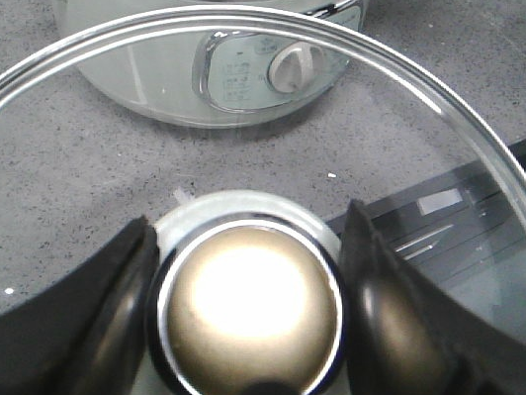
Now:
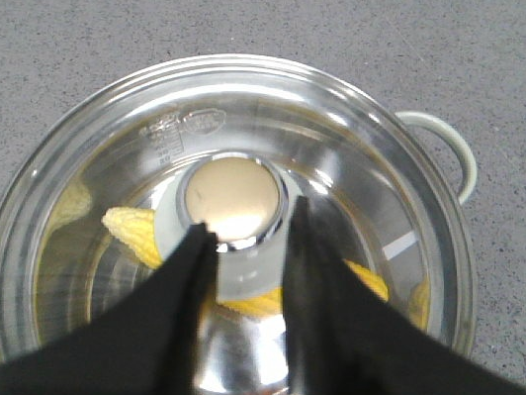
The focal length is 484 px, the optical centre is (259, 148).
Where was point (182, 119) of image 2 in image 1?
out of view
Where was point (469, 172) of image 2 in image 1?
out of view
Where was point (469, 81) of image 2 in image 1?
out of view
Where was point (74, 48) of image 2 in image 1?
out of view
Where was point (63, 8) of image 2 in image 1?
out of view
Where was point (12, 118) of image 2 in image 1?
out of view
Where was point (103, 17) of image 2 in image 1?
out of view
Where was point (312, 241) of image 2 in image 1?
on the gripper
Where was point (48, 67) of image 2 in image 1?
out of view
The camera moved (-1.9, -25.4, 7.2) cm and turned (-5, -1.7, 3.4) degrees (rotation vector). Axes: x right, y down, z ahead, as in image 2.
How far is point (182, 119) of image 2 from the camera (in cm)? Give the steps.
Match in image 1: out of view, so can't triangulate
Depth ≈ 31.2 cm
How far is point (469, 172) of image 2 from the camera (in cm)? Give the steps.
Match in image 1: out of view, so can't triangulate
Depth ≈ 28.8 cm
